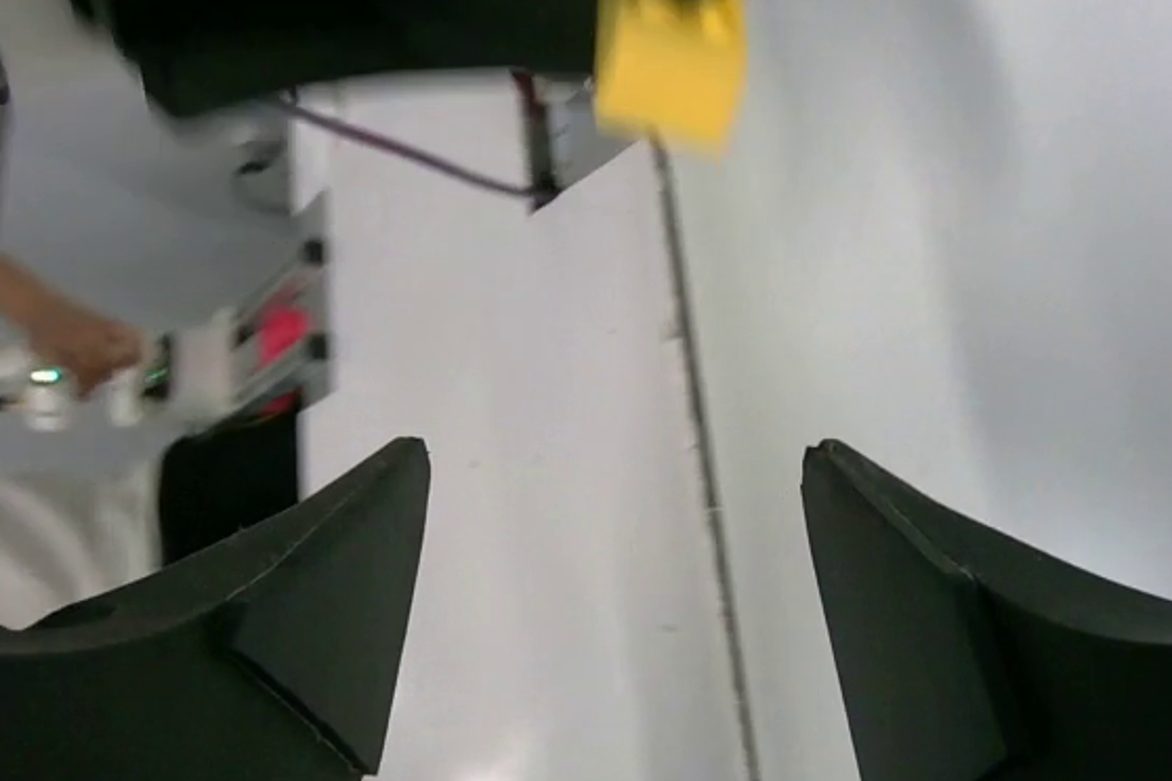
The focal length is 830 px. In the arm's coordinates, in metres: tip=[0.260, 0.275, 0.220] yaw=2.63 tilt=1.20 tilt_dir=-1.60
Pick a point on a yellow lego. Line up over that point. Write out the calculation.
Yellow lego: at (668, 47)
Where the gripper would land: (1113, 439)
Offset right in the picture ≈ -0.013 m
Offset up in the picture ≈ 0.091 m
Picture right, in the arm's axes = (cos(yaw), sin(yaw)) = (cos(2.63), sin(2.63)) = (-0.872, 0.490)
Picture up, in the arm's axes = (-sin(yaw), cos(yaw)) = (-0.490, -0.872)
Move = offset right · picture right + offset up · picture up = -0.013 · (-0.872, 0.490) + 0.091 · (-0.490, -0.872) = (-0.033, -0.086) m
New position = tip + move = (0.260, 0.275) + (-0.033, -0.086) = (0.227, 0.189) m
Distance to move = √((-0.033)² + (-0.086)²) = 0.092 m
Lined up already (within 0.02 m)? 0.092 ≥ 0.02, so no
